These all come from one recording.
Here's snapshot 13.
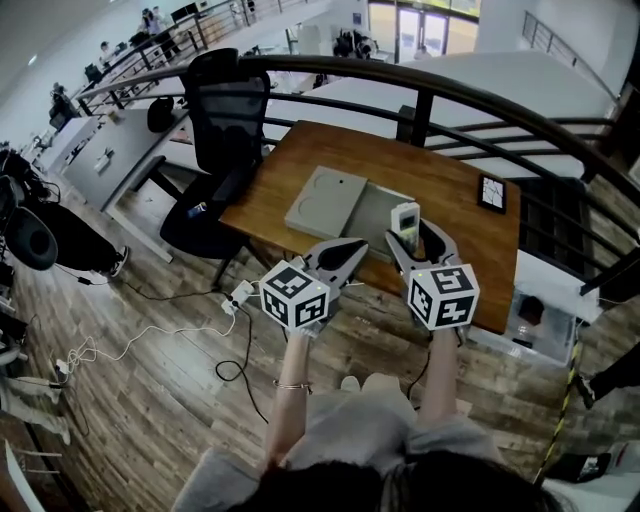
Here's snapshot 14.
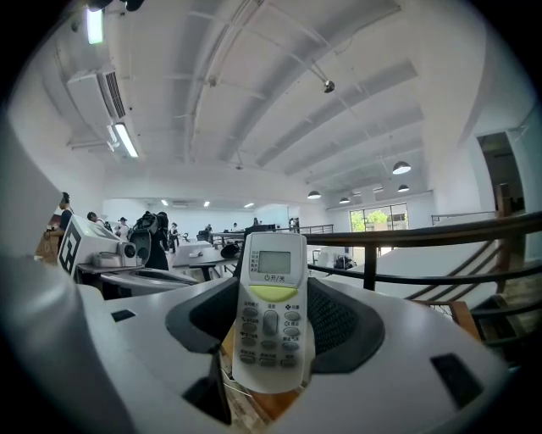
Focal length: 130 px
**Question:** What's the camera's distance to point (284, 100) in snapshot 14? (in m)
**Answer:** ~2.08 m

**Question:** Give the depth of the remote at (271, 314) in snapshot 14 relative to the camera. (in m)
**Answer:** ~0.08 m

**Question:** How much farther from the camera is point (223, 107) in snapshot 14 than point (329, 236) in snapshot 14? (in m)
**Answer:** ~1.35 m

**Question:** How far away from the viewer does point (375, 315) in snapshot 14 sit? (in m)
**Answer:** ~0.04 m

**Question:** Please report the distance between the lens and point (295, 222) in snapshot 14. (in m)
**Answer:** ~5.51 m

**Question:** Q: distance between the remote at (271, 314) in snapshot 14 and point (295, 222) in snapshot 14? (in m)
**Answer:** ~5.53 m

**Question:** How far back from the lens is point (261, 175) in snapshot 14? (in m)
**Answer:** ~4.60 m

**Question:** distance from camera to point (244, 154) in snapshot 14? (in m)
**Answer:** ~3.84 m

